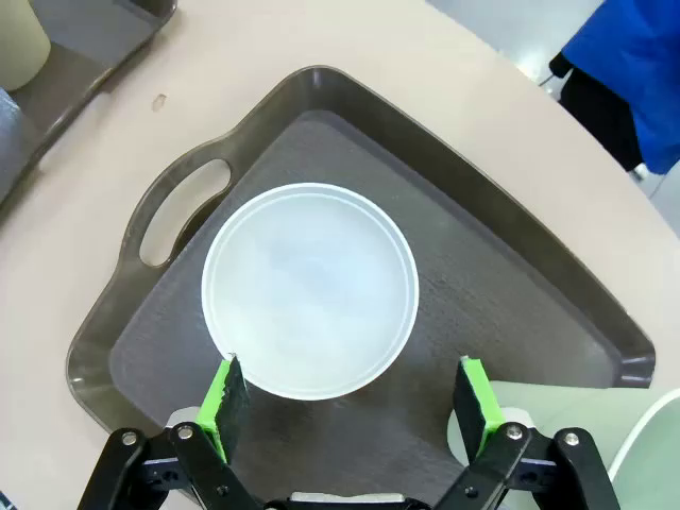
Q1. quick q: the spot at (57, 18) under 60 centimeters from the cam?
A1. Yes.

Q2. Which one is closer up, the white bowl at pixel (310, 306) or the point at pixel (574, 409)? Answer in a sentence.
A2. The point at pixel (574, 409) is closer.

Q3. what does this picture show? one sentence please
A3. a gripper with two fingers is over a round white dish or lid sitting on a tray, with the tray on a light-coloured table.

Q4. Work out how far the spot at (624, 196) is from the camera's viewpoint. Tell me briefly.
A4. Maybe 30.7 centimeters.

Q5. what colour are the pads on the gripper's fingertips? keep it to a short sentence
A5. they're bright green and black.

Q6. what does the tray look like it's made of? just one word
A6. plastic

